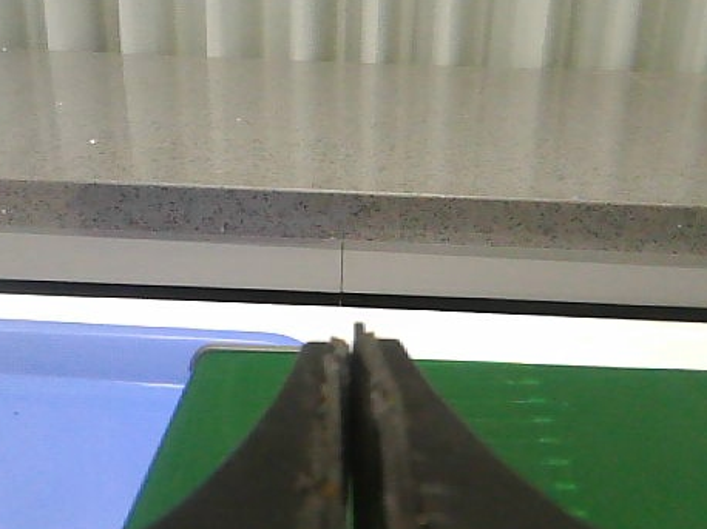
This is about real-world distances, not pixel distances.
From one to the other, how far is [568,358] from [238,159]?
1.003ft

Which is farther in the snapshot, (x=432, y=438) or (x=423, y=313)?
(x=423, y=313)

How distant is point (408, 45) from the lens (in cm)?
106.4

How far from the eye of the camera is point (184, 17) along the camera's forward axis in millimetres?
1087

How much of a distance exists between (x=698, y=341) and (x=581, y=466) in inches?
11.08

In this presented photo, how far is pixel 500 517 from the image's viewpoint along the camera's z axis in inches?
2.71

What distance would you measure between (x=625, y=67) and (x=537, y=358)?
2.238ft

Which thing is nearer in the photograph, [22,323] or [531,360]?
[22,323]

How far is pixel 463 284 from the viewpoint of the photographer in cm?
59.9

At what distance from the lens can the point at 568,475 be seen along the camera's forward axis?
1.043 ft

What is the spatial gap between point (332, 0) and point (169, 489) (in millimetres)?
885

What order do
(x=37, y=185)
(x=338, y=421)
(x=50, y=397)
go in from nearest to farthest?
(x=338, y=421) → (x=50, y=397) → (x=37, y=185)

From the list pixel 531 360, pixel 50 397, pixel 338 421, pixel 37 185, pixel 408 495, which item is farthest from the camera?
pixel 37 185

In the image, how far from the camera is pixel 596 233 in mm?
566

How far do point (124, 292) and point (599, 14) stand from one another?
0.769 metres

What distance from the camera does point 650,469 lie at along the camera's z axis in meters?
0.322

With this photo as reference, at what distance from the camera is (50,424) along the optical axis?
1.461 ft

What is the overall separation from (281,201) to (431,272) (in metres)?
0.130

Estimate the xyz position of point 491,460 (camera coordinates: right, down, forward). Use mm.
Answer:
(14, 20, 80)

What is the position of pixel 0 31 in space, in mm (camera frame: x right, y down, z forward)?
(-522, -345, 1104)

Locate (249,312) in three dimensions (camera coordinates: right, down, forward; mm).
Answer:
(-80, 37, 584)

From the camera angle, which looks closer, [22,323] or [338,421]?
[338,421]

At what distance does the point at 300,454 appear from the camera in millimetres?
82
